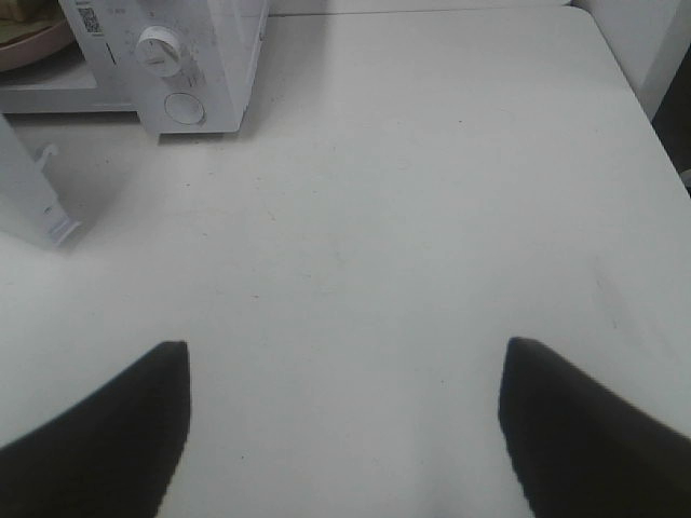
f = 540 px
I need to know which is nearer the camera, the spot at pixel (65,404) or the spot at pixel (305,233). The spot at pixel (65,404) is closer.
I need to know which is nearer the camera, the spot at pixel (236,367) or the spot at pixel (114,251). The spot at pixel (236,367) is closer.
I need to know which is nearer the camera, the spot at pixel (594,430) or the pink plate near (27,42). The spot at pixel (594,430) is closer.
